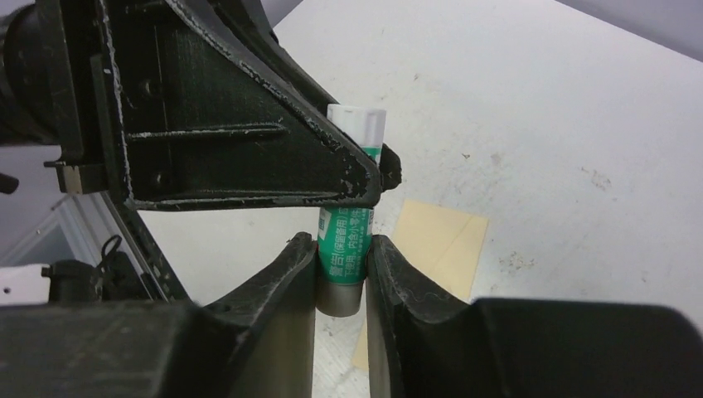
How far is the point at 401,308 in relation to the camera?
0.238 feet

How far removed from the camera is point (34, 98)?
0.134 metres

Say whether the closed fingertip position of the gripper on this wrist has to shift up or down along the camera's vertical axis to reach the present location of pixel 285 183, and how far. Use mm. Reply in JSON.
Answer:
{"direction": "up", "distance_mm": 23}

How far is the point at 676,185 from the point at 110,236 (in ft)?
2.635

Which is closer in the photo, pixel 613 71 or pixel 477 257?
pixel 477 257

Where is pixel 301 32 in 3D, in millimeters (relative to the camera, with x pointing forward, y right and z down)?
(660, -87, -305)

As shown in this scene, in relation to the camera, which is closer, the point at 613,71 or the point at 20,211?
the point at 613,71

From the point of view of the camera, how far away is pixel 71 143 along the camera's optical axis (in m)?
0.115

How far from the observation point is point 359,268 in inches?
4.94

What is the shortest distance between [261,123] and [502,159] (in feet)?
1.402

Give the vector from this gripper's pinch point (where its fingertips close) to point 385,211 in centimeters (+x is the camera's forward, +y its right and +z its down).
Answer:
(34.0, 5.2, 0.0)

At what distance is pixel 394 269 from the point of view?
10.0 cm

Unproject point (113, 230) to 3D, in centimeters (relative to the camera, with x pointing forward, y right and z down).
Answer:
(60.5, -40.0, 5.4)

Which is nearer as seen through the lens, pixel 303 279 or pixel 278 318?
pixel 278 318

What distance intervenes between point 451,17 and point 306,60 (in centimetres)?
25.1

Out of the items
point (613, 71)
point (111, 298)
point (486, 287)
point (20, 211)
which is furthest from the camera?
point (20, 211)

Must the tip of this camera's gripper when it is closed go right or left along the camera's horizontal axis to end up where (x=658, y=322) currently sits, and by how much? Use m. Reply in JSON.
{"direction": "right", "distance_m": 0.031}

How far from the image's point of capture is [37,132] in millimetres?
148

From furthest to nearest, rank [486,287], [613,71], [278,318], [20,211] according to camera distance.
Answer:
[20,211]
[613,71]
[486,287]
[278,318]

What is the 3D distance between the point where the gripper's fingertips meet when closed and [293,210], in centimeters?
39.0

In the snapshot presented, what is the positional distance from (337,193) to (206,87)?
54mm

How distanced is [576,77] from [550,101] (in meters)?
0.050

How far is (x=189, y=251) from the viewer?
21.84 inches

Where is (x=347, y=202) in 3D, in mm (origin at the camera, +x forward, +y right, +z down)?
(110, 0, 1)

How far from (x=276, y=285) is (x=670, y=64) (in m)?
0.599

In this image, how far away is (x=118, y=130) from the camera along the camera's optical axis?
0.110 m

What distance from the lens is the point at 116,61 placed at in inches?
4.16
